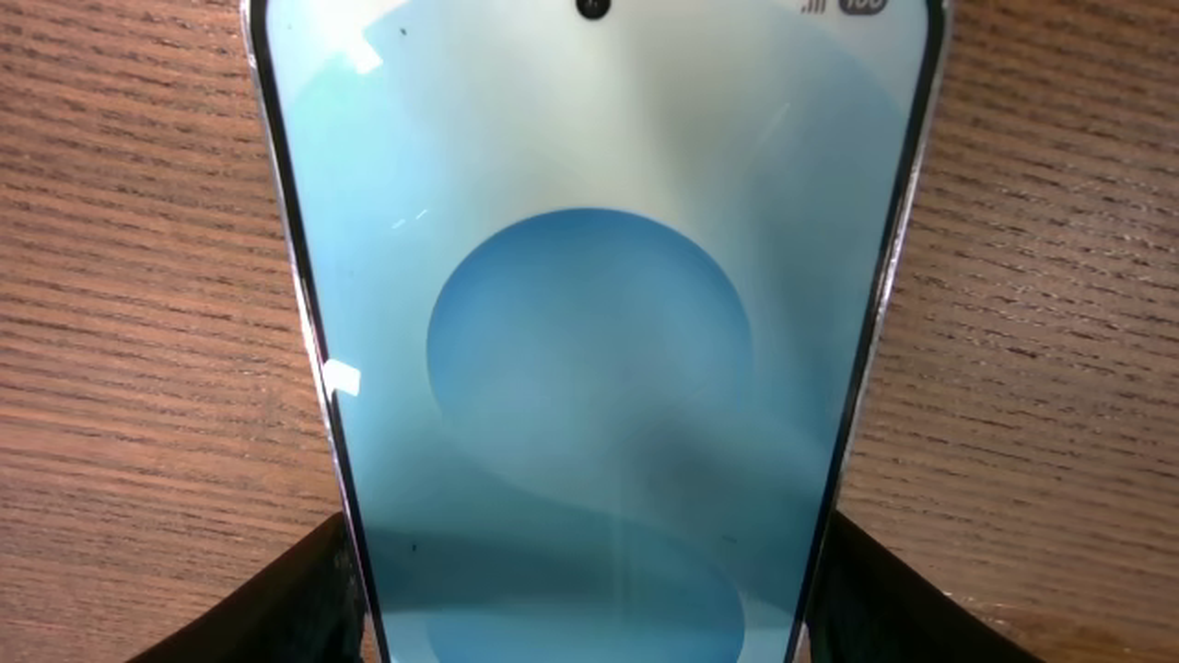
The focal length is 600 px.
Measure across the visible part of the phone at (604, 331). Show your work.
Actual span ≈ 6.8 cm
Endpoints: (304, 331), (875, 331)
Apparent span = 875 − 304 = 571 px
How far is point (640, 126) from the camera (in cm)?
6.0
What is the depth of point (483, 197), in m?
0.063
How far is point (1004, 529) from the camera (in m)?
0.097
